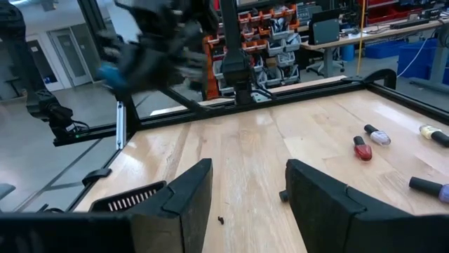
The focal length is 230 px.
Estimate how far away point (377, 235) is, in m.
0.050
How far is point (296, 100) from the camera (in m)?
0.694
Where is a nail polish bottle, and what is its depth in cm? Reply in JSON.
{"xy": [379, 137], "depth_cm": 41.7}
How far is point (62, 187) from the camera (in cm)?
222.1
